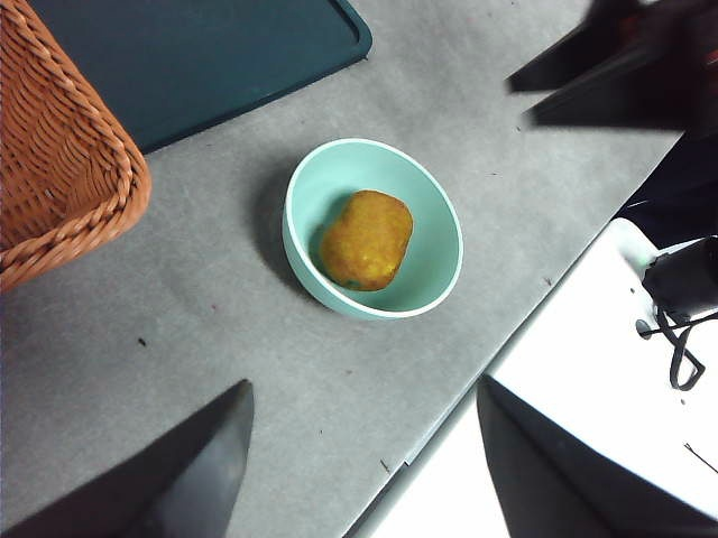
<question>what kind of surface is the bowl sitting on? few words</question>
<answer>a grey, speckled tabletop</answer>
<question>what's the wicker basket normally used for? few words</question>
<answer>holding or carrying items</answer>
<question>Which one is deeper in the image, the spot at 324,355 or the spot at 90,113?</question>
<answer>spot at 324,355</answer>
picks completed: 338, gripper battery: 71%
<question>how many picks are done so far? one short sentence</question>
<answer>338 picks have been completed so far.</answer>
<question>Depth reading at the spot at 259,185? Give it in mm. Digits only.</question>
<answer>348</answer>
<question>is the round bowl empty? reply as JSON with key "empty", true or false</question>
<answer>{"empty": false}</answer>
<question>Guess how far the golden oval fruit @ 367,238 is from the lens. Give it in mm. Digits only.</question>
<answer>314</answer>
